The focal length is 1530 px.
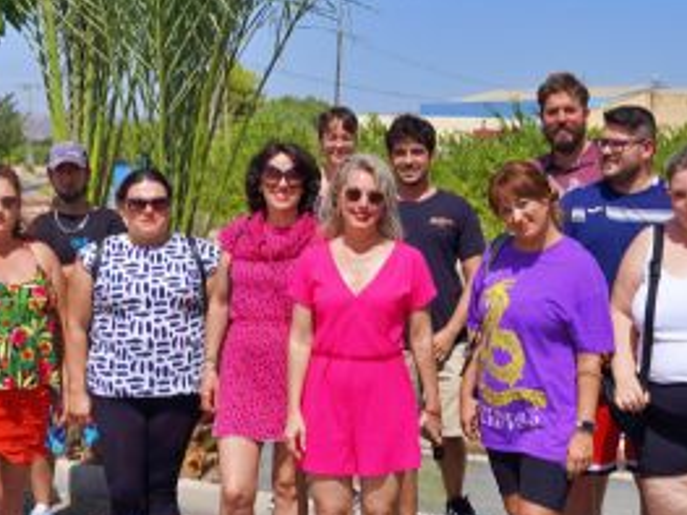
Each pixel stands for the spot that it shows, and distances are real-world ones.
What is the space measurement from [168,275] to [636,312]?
1750 millimetres

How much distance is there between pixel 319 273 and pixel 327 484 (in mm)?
705

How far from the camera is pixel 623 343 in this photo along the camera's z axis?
4951 mm

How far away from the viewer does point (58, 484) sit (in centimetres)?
791

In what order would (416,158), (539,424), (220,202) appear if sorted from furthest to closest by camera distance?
(220,202)
(416,158)
(539,424)

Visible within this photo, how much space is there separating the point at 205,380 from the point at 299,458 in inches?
24.6

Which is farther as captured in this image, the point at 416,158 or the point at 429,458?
the point at 429,458

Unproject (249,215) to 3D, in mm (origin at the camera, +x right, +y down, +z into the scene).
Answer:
(-343, -154, 5647)

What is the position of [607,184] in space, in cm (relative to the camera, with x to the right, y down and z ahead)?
(96, -27, 551)

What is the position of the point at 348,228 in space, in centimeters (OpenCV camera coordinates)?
(2, -10, 510)

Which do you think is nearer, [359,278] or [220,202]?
[359,278]

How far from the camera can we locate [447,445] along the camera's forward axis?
672 centimetres

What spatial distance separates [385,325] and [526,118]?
18.4 m

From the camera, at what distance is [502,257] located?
5.12 meters

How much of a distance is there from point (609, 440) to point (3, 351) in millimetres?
2163

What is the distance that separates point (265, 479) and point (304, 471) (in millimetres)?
3507

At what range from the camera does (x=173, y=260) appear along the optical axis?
5674 millimetres

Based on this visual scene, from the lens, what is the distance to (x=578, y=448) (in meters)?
4.89

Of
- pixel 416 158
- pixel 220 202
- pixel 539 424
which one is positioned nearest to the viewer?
pixel 539 424

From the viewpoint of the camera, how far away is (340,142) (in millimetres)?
6289

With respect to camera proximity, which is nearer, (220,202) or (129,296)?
(129,296)

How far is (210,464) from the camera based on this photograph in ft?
27.3

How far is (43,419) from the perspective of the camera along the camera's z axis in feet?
18.9
